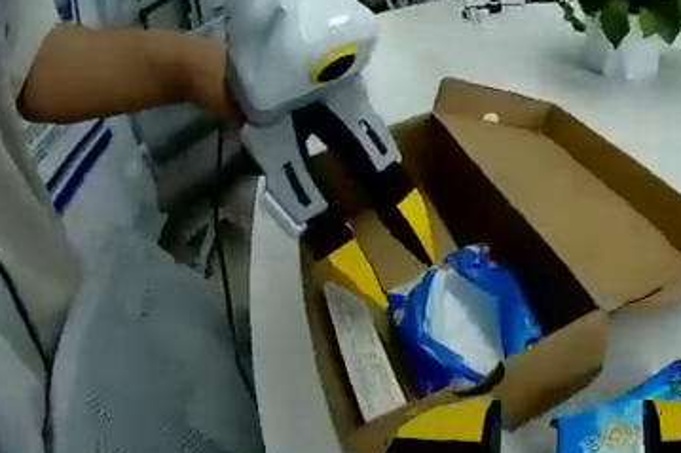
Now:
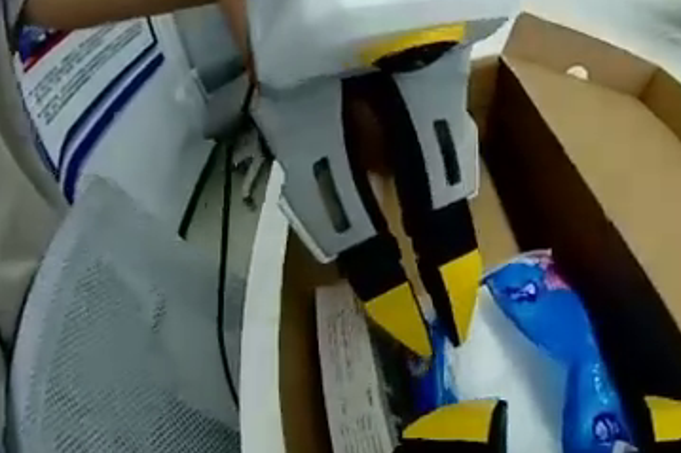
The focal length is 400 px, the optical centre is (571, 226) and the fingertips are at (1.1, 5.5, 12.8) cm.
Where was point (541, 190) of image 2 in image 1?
[476, 208]
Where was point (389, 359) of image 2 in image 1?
[380, 326]
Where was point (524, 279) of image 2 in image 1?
[472, 260]
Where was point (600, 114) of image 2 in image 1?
[511, 146]
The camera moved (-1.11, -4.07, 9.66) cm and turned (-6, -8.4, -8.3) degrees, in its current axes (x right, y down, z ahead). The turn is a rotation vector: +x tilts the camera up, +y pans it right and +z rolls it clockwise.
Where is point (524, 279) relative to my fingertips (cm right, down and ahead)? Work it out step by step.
In image 1: (472, 260)
Lens distortion: small
Corrected for the turn = (472, 260) rotated by (6, 8.4, 8.3) degrees = (532, 208)
Parallax in y = 208 − 279 = -71 px
Pixels from centre = 208 − 226 = -18 px
Depth = (focal length × move down − pixels from centre × move ahead) / parallax = (400 × (-4.07) − (-18) × 9.66) / (-71) = (-1628 − (-173.88)) / (-71) = -1454.12 / (-71) = 20.5 cm
Right of the camera = (x − centre x) × depth / focal length = (524 − 571) × 20.5 / 400 = -2.4 cm
Down from the camera = (y − centre y) × depth / focal length = (279 − 226) × 20.5 / 400 = 2.7 cm
From the fingertips = (right, down, depth) − fingertips = (-2.4, 2.7, 20.5) − (1.1, 5.5, 12.8) = (-3.5, -2.8, 7.7) cm
Between the fingers? no
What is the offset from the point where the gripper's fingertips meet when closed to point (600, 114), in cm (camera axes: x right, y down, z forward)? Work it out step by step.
In image 1: (511, 146)
Lens distortion: too large to triangulate
Depth by eye ≈ 27.9 cm
Right of the camera ≈ 2.1 cm
Down from the camera ≈ -8.0 cm
From the fingertips = (right, down, depth) − fingertips = (2.1, -8.0, 27.9) − (1.1, 5.5, 12.8) = (1.0, -13.5, 15.1) cm
Between the fingers? no
